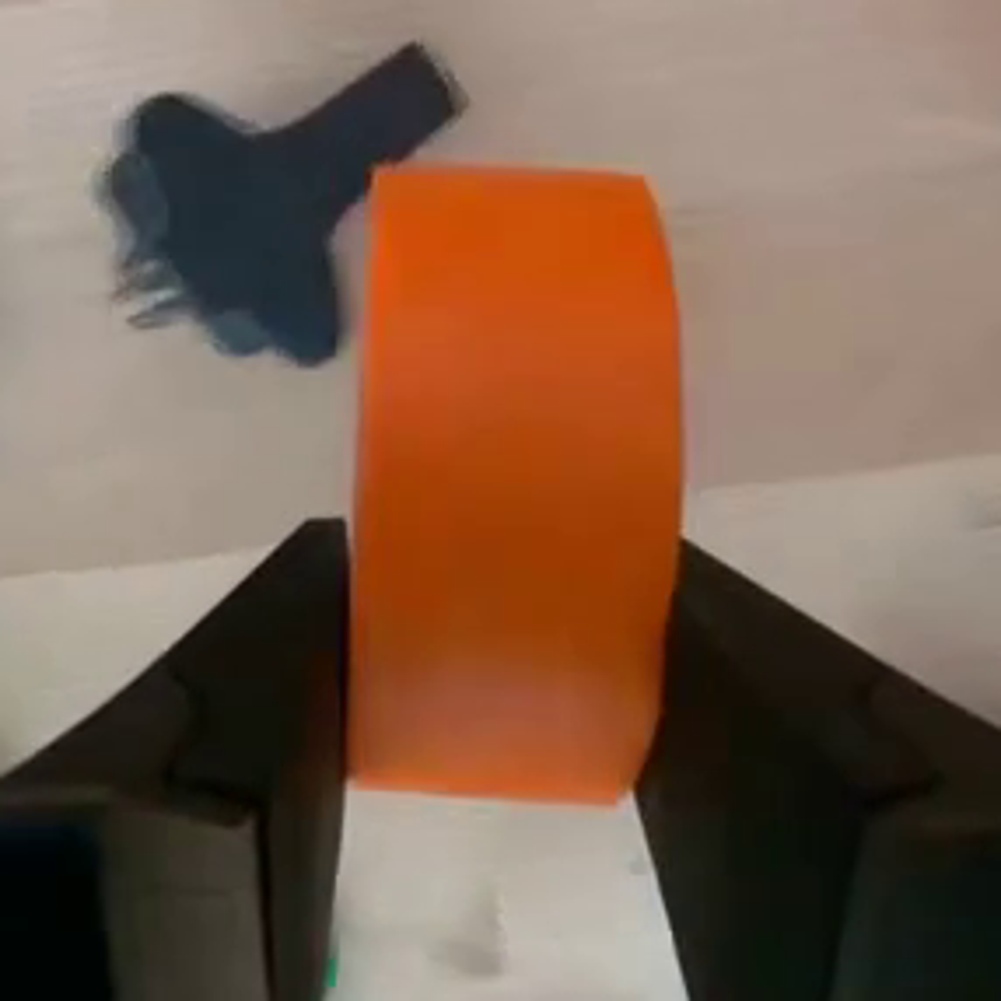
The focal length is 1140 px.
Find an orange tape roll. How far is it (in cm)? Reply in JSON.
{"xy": [505, 470], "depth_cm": 8.1}
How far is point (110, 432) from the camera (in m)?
0.187
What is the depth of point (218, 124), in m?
0.136
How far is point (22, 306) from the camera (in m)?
0.182
